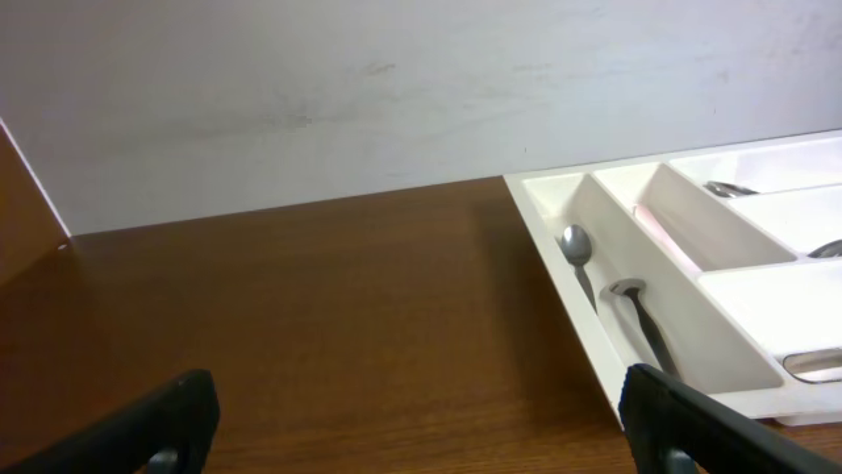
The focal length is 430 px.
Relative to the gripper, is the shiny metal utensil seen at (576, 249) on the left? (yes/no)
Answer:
no
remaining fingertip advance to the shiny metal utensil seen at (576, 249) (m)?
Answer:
0.304
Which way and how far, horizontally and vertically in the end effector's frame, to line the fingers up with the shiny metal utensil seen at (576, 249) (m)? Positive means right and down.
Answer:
(0.153, 0.124)
